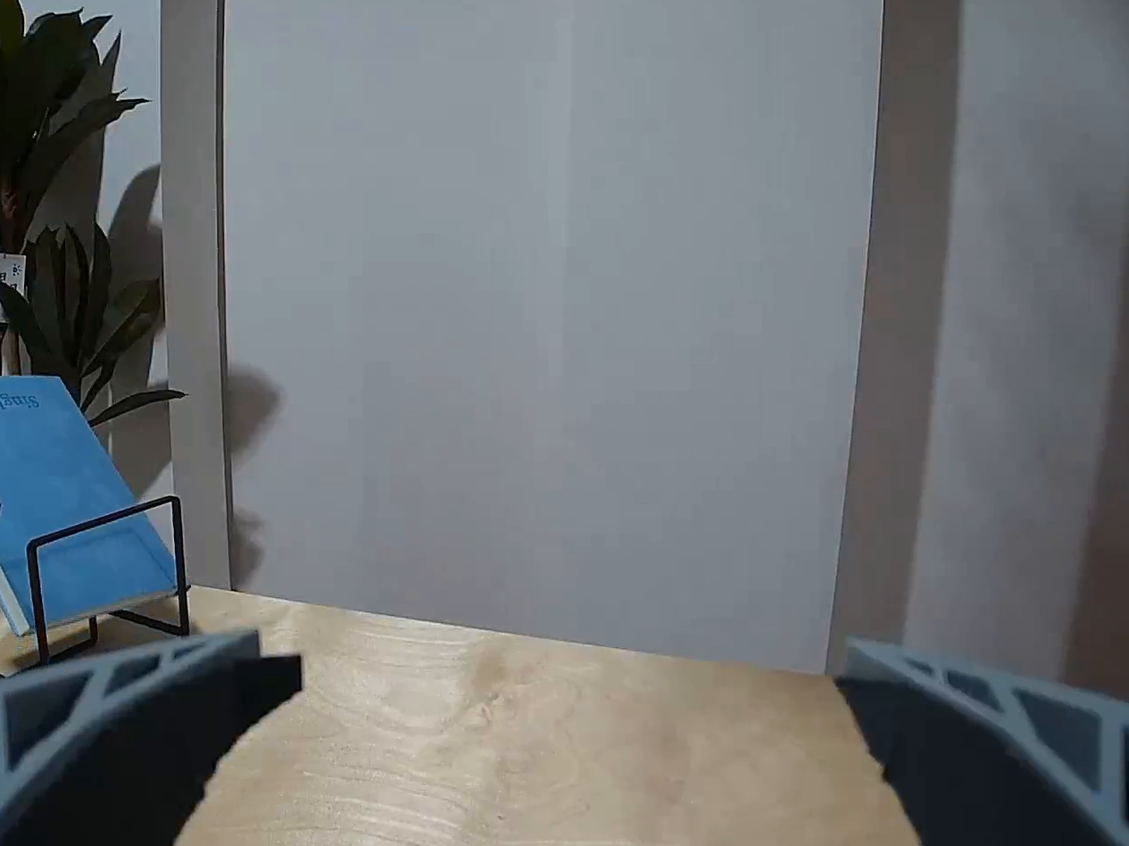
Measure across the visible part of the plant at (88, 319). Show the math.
Physical size ≈ 24.3 cm
Edges: (27, 265), (124, 351)
Apparent size = sqrt((124 - 27)^2 + (351 - 265)^2) = 130 px
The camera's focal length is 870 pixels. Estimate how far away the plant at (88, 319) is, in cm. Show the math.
Distance = focal length * physical size / apparent size = 870 * 24.3 / 130 = 162.6 cm
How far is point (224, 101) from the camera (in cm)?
177.3
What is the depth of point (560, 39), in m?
1.587
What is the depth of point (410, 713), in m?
0.595
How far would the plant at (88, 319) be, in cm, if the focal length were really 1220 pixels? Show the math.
Distance = focal length * physical size / apparent size = 1220 * 24.3 / 130 = 228.0 cm
